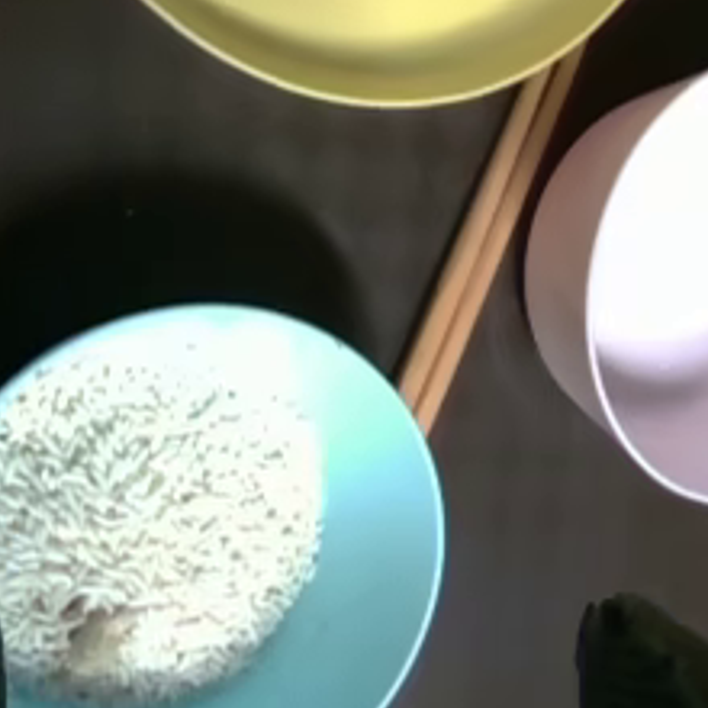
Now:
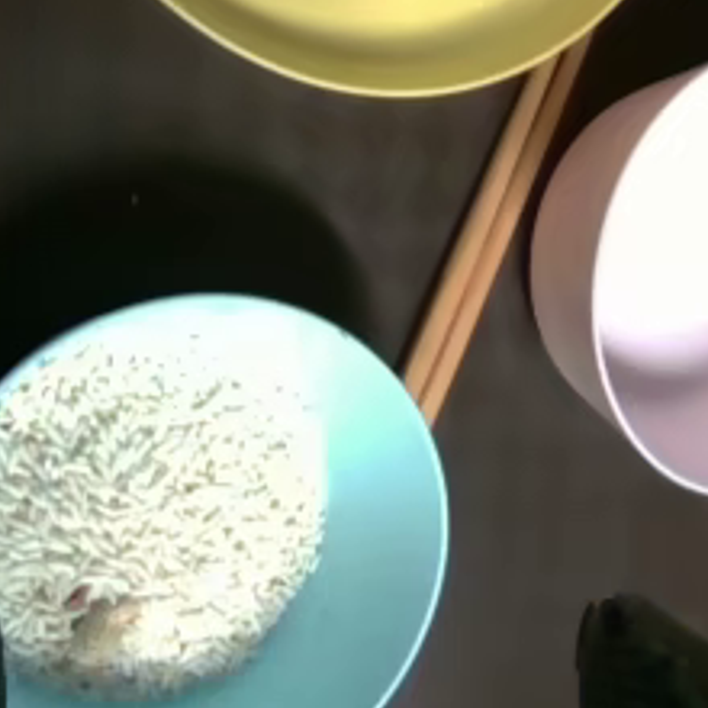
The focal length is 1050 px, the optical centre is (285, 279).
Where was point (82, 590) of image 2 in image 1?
[79, 600]
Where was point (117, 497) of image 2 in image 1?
[114, 507]
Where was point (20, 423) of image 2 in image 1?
[17, 433]
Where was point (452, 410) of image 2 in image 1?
[447, 418]
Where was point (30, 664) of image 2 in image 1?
[27, 675]
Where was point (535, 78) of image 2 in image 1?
[530, 87]
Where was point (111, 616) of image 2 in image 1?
[108, 626]
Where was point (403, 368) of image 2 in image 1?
[399, 376]
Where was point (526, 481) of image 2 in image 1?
[522, 489]
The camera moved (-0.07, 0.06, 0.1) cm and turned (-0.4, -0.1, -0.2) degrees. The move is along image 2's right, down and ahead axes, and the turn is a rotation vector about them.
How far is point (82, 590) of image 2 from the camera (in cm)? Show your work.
Same point in image 1: (79, 600)
Lens distortion: small
With the camera's turn undone = (79, 600) rotated by (0.4, 0.1, 0.2) degrees = (80, 591)
Parallax in x = 80 - 82 = -2 px, too small to triangulate
Estimated depth ~ 24.5 cm
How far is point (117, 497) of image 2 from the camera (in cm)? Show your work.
Same point in image 1: (114, 507)
Lens distortion: small
With the camera's turn undone = (114, 507) rotated by (0.4, 0.1, 0.2) degrees = (115, 499)
Parallax in x = 115 - 117 = -2 px, too small to triangulate
Estimated depth ~ 24.7 cm
